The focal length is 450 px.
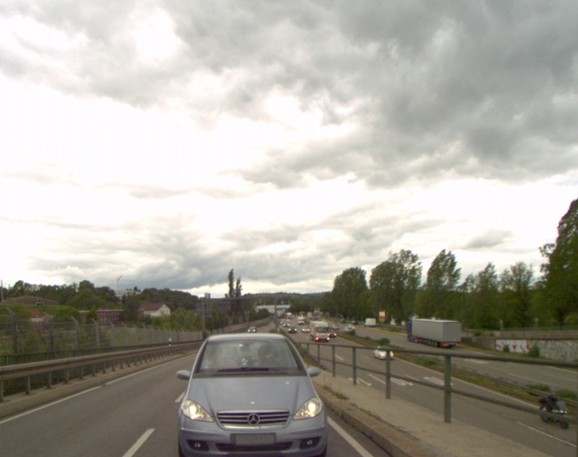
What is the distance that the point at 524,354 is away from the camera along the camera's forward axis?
56.2 metres

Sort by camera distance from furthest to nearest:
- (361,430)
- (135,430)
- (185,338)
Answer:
(185,338) → (135,430) → (361,430)

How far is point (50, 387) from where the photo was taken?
456 inches

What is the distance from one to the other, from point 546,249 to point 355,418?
67667 mm

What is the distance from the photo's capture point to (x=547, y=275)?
217 feet

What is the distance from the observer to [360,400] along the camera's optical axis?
31.0 ft

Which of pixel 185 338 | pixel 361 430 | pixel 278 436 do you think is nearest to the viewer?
pixel 278 436

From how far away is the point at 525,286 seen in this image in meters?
83.3

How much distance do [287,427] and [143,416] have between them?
16.8ft

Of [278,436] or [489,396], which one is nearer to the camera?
[278,436]

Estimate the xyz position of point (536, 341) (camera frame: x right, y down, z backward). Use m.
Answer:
(28.61, 13.66, -55.99)

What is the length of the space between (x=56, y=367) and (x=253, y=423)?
382 inches

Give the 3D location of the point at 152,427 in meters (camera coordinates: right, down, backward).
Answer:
(-2.51, 3.55, -7.41)

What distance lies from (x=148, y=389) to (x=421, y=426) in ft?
30.1

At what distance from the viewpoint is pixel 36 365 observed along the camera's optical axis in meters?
11.9

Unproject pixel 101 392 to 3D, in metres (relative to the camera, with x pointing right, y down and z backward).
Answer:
(-5.74, 4.85, -12.40)

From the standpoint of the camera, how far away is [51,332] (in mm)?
13882

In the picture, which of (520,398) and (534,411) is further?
(520,398)

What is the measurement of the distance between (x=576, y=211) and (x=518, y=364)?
34286 millimetres

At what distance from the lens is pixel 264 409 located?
15.6 feet

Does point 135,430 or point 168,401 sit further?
point 168,401

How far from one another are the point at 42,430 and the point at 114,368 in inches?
443

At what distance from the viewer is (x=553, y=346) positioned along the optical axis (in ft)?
173
